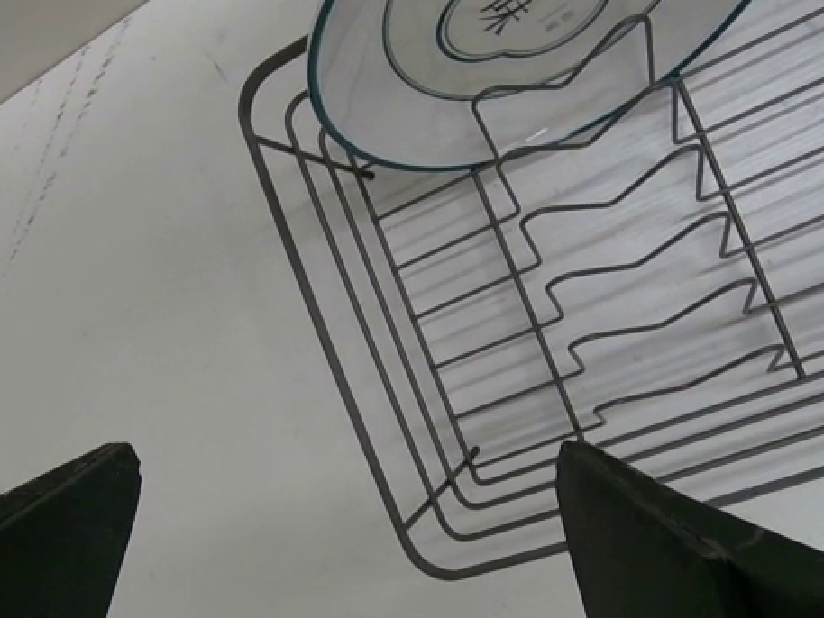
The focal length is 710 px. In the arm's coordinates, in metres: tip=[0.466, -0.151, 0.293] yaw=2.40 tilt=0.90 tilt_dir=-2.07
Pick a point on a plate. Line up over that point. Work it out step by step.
Plate: pixel (545, 29)
Where the gripper would land: (502, 395)
Offset right in the picture ≈ 0.031 m
Offset up in the picture ≈ 0.168 m
Picture right, in the arm's axes = (cos(yaw), sin(yaw)) = (cos(2.40), sin(2.40)) = (-0.737, 0.675)
Picture up, in the arm's axes = (-sin(yaw), cos(yaw)) = (-0.675, -0.737)
Move = offset right × picture right + offset up × picture up = 0.031 × (-0.737, 0.675) + 0.168 × (-0.675, -0.737) = (-0.136, -0.103) m
Target = tip + move = (0.466, -0.151) + (-0.136, -0.103) = (0.330, -0.254) m
Distance to move = √((-0.136)² + (-0.103)²) = 0.171 m
Lined up before the move (within 0.02 m)? 0.171 ≥ 0.02, so no
